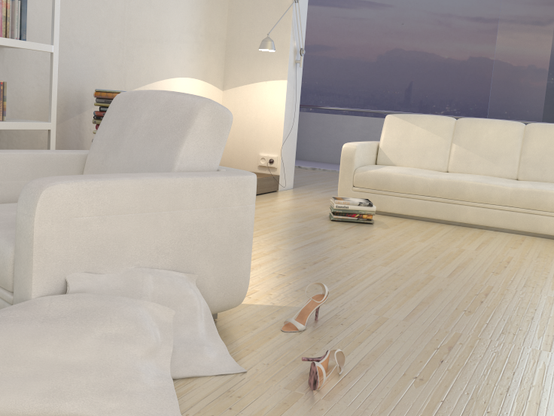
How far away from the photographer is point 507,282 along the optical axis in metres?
3.57

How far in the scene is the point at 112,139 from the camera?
266cm

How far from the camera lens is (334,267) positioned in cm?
359

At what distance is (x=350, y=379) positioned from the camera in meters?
2.12

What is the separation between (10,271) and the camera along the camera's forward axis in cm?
199

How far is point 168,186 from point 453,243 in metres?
2.87

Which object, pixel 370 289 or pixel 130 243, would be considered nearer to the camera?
pixel 130 243

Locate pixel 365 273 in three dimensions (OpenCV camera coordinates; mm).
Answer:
(464, 341, 3527)

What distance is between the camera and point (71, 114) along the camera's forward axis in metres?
4.83

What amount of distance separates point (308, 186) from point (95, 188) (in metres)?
5.33

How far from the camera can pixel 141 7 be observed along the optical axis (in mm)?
5387

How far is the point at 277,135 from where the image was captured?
21.4 ft

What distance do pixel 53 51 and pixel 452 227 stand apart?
3177 millimetres

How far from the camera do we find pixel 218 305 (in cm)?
243

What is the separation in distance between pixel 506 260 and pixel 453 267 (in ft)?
1.72

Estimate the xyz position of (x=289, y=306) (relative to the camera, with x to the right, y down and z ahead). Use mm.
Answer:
(52, 415, 2832)

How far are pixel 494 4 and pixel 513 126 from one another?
911cm

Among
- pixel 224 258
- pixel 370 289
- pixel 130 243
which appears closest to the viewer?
pixel 130 243

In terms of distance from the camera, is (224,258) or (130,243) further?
(224,258)

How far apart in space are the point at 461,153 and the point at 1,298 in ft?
14.9

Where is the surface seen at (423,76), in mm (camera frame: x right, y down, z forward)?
(2981, -2678, 13626)

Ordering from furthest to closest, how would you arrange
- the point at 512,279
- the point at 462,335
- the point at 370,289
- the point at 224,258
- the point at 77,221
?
the point at 512,279 → the point at 370,289 → the point at 462,335 → the point at 224,258 → the point at 77,221

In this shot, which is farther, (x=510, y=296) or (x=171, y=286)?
(x=510, y=296)
